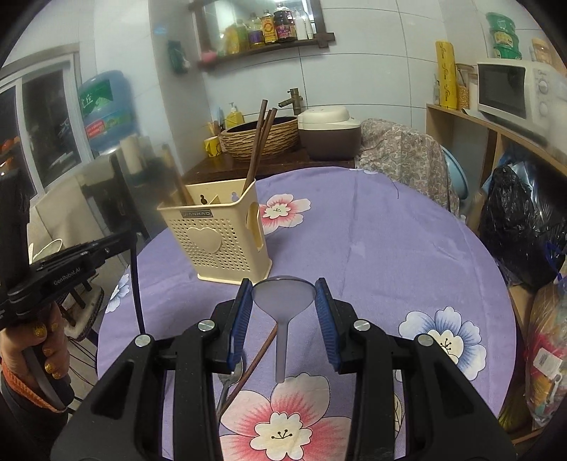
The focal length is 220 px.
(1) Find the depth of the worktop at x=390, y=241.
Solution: The worktop at x=390, y=241 appears at a camera distance of 361 mm.
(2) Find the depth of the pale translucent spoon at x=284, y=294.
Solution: The pale translucent spoon at x=284, y=294 appears at a camera distance of 117 mm.
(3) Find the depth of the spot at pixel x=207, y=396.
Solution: The spot at pixel x=207, y=396 appears at a camera distance of 47 mm.
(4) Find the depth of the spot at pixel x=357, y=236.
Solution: The spot at pixel x=357, y=236 appears at a camera distance of 389 mm.
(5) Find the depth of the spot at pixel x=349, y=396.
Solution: The spot at pixel x=349, y=396 appears at a camera distance of 178 mm.
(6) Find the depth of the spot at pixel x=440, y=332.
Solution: The spot at pixel x=440, y=332 appears at a camera distance of 207 mm.
